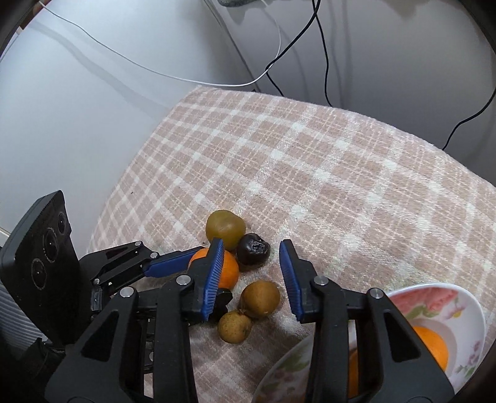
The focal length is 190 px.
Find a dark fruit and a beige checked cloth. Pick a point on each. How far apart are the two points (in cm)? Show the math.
Dark fruit: at (252, 251), depth ≈ 13.2 cm
Beige checked cloth: at (369, 202), depth ≈ 12.7 cm
Difference across the image ≈ 9.7 cm
Depth difference = 13.2 - 12.7 = 0.5 cm
Straight-line distance = sqrt(difference across the image^2 + depth difference^2) = sqrt(9.7^2 + 0.5^2) = 9.7 cm
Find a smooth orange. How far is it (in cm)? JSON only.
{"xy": [229, 274], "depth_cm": 12.6}
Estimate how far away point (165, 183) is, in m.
0.231
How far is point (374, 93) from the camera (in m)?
0.248
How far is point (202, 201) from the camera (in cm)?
19.2
